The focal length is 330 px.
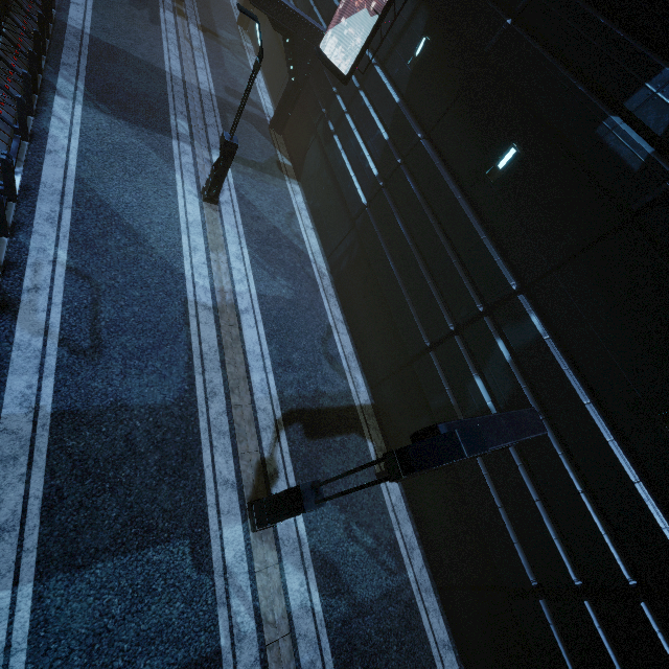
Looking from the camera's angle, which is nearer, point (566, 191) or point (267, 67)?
point (566, 191)

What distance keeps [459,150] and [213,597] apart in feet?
40.7

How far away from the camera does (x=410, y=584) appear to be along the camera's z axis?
29.5ft

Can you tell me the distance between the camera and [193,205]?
11844mm

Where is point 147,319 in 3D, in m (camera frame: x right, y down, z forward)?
(-4.89, -0.40, 8.76)

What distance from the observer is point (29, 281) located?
7672 millimetres

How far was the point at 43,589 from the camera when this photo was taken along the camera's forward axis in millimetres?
5449

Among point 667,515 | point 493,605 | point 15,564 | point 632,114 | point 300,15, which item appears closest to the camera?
point 15,564

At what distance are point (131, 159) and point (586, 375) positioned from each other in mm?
14531

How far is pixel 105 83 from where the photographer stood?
12.6 meters

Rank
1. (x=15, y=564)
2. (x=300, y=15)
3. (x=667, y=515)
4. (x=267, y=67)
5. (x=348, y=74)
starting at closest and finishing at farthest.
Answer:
(x=15, y=564) < (x=667, y=515) < (x=348, y=74) < (x=300, y=15) < (x=267, y=67)

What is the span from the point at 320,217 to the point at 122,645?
1445 centimetres

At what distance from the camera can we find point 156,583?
20.4 feet

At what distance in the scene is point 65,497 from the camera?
6.15 m

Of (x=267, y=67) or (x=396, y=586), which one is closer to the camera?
(x=396, y=586)

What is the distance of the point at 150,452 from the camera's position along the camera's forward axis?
7.25 meters

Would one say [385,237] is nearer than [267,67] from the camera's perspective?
Yes

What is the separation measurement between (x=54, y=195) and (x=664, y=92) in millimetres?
13908

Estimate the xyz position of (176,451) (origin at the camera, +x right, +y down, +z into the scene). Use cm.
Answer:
(-357, 263, 754)

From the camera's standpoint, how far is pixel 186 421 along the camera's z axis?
7.99 m

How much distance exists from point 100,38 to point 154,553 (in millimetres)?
19090

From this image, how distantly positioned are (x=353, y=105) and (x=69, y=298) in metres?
12.1

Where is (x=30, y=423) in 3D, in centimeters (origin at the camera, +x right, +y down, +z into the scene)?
(-582, 171, 641)
